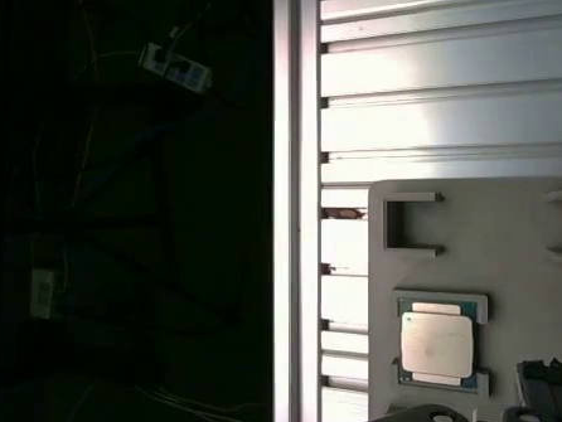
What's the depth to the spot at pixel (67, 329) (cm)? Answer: 151.8 cm
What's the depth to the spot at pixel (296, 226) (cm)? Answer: 35.1 cm
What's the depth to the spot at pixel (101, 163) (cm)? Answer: 147.4 cm
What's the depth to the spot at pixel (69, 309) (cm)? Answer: 151.4 cm
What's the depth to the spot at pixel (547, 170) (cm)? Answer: 30.0 cm
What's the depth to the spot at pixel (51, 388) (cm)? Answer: 154.0 cm
